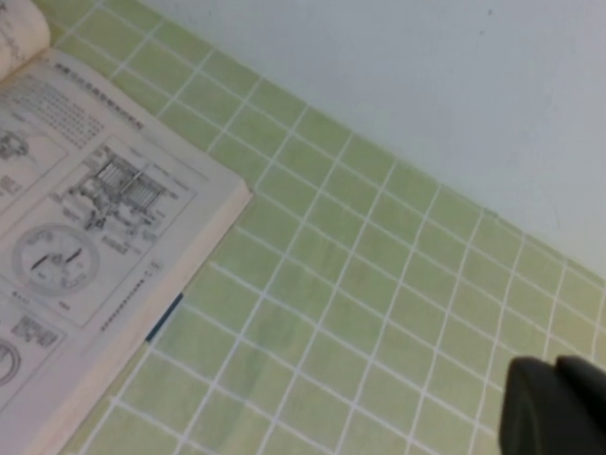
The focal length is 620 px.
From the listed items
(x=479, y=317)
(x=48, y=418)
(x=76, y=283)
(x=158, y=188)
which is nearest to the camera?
(x=48, y=418)

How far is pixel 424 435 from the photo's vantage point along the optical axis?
17.63 inches

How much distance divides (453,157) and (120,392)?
352 millimetres

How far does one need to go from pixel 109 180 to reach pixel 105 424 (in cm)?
16.7

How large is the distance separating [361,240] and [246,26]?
0.690 ft

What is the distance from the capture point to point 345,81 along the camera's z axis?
1.789 ft

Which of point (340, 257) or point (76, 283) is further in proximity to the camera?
point (340, 257)

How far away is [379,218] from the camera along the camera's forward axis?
0.541 metres

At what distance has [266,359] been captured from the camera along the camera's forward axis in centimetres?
42.9

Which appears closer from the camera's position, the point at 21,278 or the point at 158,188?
the point at 21,278

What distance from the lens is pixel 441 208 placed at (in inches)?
22.76

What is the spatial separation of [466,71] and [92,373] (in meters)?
0.351

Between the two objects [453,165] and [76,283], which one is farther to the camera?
[453,165]

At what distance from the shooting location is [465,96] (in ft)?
1.669

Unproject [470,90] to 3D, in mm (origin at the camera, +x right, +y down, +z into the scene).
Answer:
(134, -111, 502)

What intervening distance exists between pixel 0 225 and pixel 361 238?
10.72 inches

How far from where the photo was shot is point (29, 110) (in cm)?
43.5

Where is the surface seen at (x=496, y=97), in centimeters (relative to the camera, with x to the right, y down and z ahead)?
(15.5, -10.4, 49.8)

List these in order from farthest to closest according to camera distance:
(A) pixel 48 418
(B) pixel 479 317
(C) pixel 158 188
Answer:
(B) pixel 479 317
(C) pixel 158 188
(A) pixel 48 418

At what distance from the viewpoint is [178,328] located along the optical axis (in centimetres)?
41.5

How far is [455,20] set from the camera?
45.9 cm

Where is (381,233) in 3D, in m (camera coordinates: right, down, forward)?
(0.068, 0.005, 0.533)

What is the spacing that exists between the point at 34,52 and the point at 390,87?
280mm
